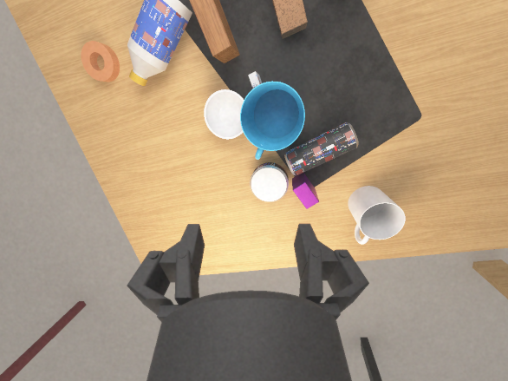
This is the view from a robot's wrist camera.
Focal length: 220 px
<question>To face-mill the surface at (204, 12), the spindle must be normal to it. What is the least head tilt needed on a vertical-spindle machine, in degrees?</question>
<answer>around 0°</answer>
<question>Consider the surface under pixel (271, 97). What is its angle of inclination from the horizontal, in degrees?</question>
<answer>around 0°</answer>
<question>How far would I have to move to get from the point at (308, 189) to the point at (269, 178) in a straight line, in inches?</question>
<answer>around 3.5 in</answer>
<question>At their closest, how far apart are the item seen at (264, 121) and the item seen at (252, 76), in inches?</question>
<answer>around 0.3 in</answer>
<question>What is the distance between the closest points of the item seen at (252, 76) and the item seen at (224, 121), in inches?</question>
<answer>around 1.0 in</answer>
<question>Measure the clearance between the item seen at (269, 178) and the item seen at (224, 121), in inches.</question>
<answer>around 3.1 in</answer>
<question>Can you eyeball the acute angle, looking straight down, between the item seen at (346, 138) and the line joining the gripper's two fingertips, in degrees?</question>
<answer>around 29°</answer>
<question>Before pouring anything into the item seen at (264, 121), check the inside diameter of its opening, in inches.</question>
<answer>around 3.8 in</answer>
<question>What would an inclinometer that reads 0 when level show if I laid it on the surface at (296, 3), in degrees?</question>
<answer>around 0°</answer>
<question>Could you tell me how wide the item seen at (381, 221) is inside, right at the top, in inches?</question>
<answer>around 3.0 in</answer>
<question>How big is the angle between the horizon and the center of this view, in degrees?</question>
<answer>around 68°</answer>
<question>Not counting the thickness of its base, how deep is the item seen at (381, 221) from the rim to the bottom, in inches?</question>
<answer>around 3.6 in</answer>
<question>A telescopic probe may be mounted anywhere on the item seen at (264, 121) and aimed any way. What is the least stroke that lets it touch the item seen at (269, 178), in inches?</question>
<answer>around 1.2 in</answer>
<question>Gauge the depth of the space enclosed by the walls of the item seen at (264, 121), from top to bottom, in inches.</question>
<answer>around 4.9 in</answer>
